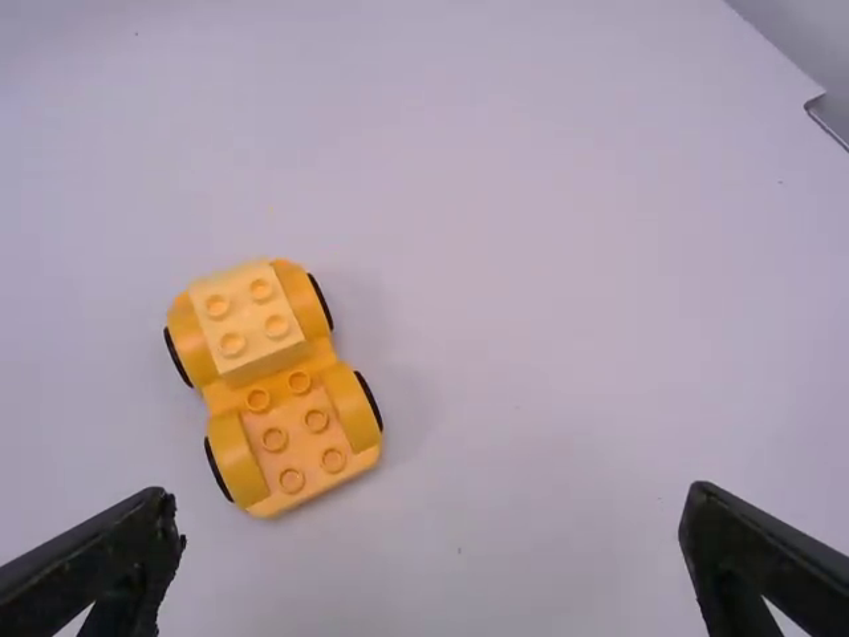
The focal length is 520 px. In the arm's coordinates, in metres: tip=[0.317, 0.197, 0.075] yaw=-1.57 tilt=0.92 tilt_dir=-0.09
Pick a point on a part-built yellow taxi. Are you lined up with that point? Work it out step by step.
Part-built yellow taxi: pixel (276, 401)
Where the gripper would land, going straight down: (395, 549)
Offset right in the image ≈ -0.047 m
Offset up in the image ≈ 0.049 m
Image right, in the arm's axes = (cos(yaw), sin(yaw)) = (cos(-1.57), sin(-1.57)) = (0.001, -1.000)
Image up, in the arm's axes = (-sin(yaw), cos(yaw)) = (1.000, 0.001)
Move = offset right × image right + offset up × image up = -0.047 × (0.001, -1.000) + 0.049 × (1.000, 0.001) = (0.049, 0.047) m
Goal = tip + move = (0.317, 0.197) + (0.049, 0.047) = (0.366, 0.244) m
Length of the move = √(0.049² + 0.047²) = 0.068 m
Lined up (within 0.02 m)? 0.068 ≥ 0.02, so no
